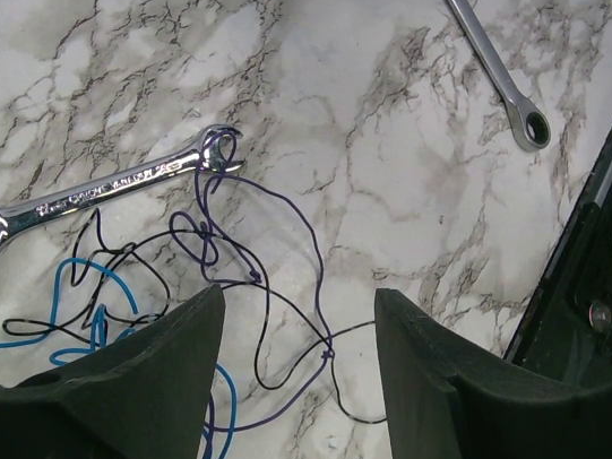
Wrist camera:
> For the spot at (257, 260) and the spot at (451, 129), which is farther from the camera?
the spot at (451, 129)
> What depth would a depth sensor at the camera report for the spot at (405, 100)?
32.6 centimetres
> Find which of the spot at (229, 59) and the spot at (482, 370) lies farther from the camera.
the spot at (229, 59)
